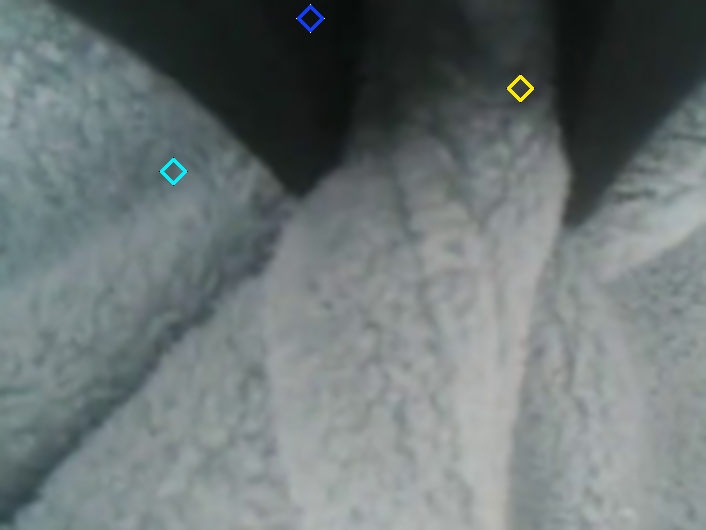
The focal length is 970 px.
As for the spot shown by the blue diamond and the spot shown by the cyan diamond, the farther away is the spot shown by the cyan diamond.
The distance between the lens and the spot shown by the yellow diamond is 0.117 m.
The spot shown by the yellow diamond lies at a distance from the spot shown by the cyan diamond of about 0.049 m.
